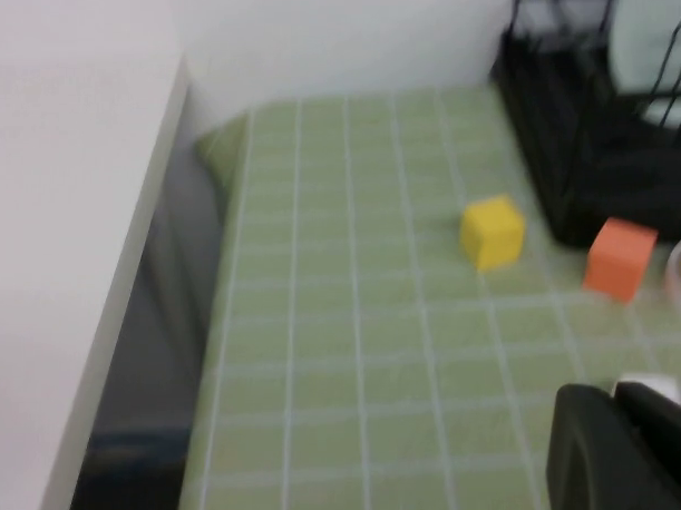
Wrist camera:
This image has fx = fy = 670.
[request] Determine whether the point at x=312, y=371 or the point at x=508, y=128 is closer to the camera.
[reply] point at x=312, y=371
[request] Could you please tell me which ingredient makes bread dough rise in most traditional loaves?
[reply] Yeast
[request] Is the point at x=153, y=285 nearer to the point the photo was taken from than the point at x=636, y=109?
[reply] no
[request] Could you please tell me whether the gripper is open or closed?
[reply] Hard to tell from this view
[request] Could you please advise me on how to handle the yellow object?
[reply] Grip it gently by two opposite sides and lift it straight up.
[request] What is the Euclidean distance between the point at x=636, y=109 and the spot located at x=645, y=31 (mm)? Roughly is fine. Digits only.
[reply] 72
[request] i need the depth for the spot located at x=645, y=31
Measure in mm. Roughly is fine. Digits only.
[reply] 602
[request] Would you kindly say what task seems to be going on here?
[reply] The robot may be picking up or moving small objects on a tiled surface, though the exact task isn't clear.
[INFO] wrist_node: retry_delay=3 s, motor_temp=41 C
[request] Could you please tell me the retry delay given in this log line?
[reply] The retry delay is 3 seconds.
